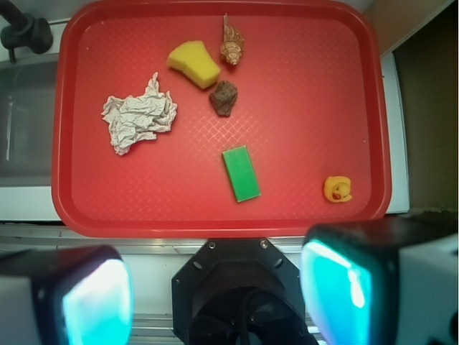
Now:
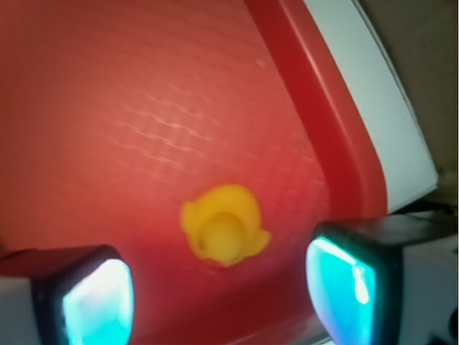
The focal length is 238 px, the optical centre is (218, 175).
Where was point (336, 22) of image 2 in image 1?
[393, 135]
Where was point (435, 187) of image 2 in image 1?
[407, 211]
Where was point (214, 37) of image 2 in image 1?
[350, 123]
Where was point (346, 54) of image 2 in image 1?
[392, 148]
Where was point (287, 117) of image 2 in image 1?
[364, 162]
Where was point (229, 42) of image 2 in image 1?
[354, 127]
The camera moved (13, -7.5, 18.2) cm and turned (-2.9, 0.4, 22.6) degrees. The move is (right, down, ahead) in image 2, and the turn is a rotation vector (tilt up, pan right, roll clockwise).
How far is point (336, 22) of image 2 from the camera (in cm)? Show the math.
Same point in image 1: (393, 135)
Lens distortion: too large to triangulate
Depth ≈ 11.7 cm
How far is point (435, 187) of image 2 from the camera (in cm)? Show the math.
Same point in image 1: (407, 211)
Lens distortion: too large to triangulate
Depth ≈ 11.8 cm
